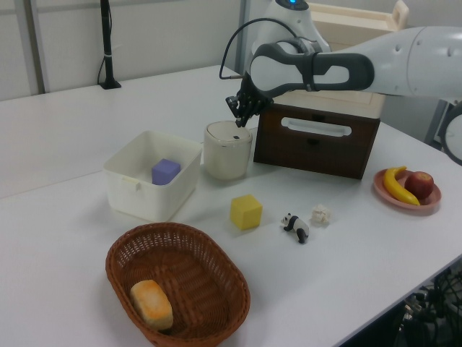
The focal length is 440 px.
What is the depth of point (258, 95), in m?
1.02
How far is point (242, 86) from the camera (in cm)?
103.7
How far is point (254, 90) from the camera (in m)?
1.01
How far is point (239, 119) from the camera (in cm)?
112.2
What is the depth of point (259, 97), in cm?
102.8
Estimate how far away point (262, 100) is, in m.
1.08
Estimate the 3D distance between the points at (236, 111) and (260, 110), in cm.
7.3
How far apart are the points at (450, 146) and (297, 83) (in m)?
0.29
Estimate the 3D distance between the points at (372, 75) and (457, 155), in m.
0.19
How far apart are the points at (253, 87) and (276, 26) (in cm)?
16.5
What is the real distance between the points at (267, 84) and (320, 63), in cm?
11.9
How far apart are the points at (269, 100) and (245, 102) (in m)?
0.07
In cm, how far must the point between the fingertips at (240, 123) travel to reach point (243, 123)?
1.2
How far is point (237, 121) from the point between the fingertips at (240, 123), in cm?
2.7
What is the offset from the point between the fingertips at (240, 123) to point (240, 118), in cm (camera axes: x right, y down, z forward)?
-0.1, -1.1, -3.4
